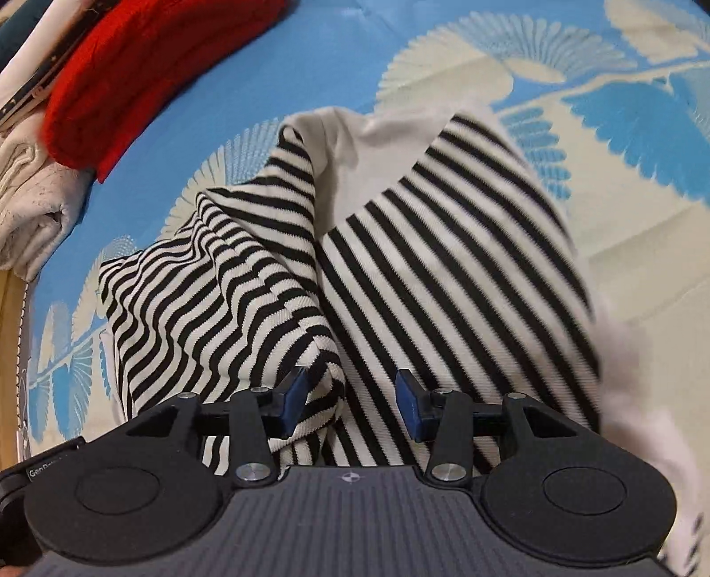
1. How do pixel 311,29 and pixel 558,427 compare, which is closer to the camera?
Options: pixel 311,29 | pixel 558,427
pixel 558,427
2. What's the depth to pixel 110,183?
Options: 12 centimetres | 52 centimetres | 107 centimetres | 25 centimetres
52 centimetres
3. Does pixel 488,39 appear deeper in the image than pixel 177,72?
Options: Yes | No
No
